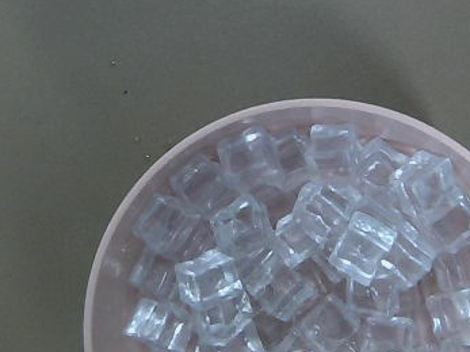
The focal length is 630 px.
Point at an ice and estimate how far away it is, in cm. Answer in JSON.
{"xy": [206, 278], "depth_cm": 30.3}
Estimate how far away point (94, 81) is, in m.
0.365
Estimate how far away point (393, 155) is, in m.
0.289
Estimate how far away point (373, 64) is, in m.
0.353
